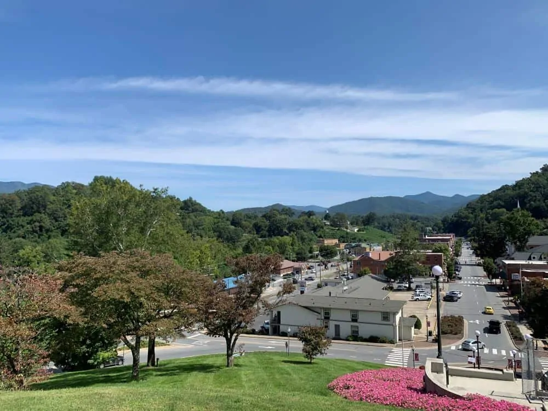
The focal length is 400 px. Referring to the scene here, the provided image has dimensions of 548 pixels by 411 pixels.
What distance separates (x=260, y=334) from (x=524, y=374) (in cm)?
3600

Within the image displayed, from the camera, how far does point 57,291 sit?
18875 mm

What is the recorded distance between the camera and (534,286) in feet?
119

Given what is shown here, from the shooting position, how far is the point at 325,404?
12.6m

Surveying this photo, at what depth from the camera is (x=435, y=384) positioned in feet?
45.1

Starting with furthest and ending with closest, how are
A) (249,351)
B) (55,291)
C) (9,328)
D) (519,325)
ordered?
(519,325)
(249,351)
(55,291)
(9,328)

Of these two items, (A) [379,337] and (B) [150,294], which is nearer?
(B) [150,294]

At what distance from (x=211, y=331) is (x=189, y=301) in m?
2.82

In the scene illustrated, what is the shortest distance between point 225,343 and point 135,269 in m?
25.7

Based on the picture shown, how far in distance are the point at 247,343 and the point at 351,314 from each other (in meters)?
11.7

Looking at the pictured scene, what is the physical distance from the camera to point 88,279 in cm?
1981

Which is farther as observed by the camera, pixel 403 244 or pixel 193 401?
pixel 403 244

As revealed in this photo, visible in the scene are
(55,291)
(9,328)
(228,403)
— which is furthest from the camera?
(55,291)

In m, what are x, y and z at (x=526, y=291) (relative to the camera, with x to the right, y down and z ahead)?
(25.57, 8.73, 40.56)

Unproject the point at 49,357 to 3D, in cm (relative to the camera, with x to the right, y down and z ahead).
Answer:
(-1210, 815, 2158)

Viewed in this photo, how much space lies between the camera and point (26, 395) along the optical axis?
13328mm

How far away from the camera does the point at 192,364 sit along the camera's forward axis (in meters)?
26.5

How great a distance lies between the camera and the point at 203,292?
76.4 feet

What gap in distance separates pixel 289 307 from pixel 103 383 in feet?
92.3

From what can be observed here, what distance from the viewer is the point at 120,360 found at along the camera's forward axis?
35.9 meters

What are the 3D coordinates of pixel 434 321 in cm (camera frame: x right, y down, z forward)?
(1957, 1415, 4897)

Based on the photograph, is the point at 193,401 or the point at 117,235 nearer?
the point at 193,401

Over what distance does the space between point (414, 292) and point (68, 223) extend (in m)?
54.7
